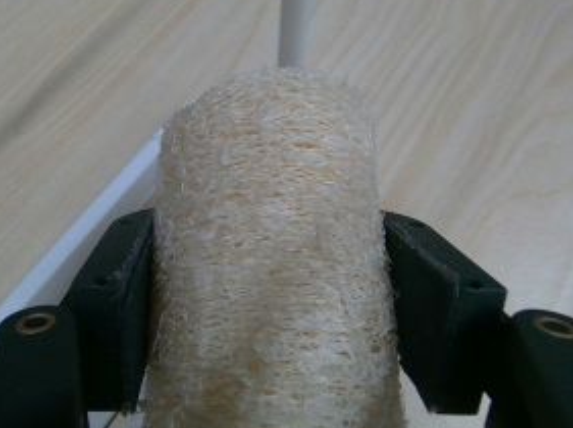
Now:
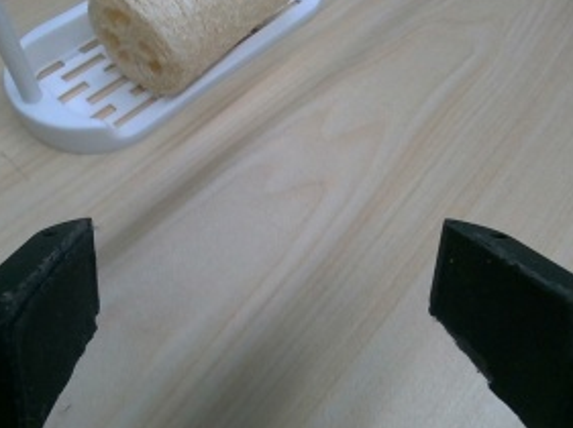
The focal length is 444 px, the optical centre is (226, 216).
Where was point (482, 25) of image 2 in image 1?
out of view
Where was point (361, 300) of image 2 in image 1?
out of view
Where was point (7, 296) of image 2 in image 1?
on the gripper
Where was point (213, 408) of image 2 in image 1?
out of view
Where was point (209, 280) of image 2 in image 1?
out of view
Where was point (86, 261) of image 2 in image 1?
on the gripper
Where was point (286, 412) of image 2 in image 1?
out of view
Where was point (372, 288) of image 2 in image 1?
out of view
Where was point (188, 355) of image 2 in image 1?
out of view
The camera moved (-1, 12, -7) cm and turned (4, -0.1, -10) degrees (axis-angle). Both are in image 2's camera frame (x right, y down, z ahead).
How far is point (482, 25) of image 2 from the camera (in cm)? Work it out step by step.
Same point in image 1: out of view, so can't triangulate
Depth ≈ 22.1 cm
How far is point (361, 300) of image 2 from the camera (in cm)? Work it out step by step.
Same point in image 1: out of view, so can't triangulate
Depth ≈ 14.9 cm
